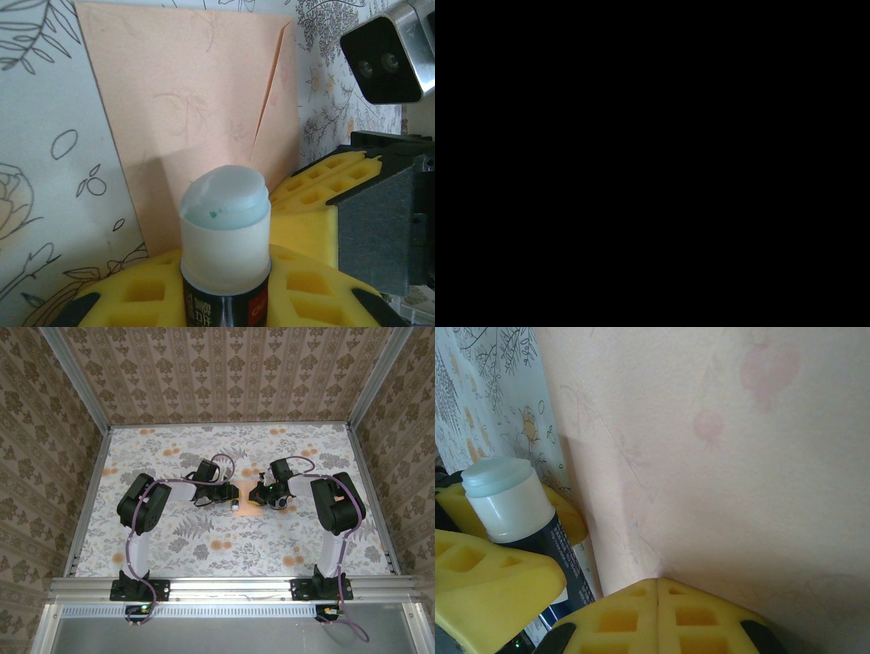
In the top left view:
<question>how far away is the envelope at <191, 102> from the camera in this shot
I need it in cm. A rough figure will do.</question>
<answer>The depth is 9cm.</answer>
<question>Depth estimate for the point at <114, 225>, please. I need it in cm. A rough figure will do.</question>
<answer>Approximately 8cm.</answer>
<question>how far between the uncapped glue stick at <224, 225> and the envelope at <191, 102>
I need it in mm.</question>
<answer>Straight line: 51mm.</answer>
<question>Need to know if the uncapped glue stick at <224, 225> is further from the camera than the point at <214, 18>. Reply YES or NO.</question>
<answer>NO</answer>
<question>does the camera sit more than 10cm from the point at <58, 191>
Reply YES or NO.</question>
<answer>NO</answer>
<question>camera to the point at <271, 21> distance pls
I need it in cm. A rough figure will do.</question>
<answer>I'd estimate 13cm.</answer>
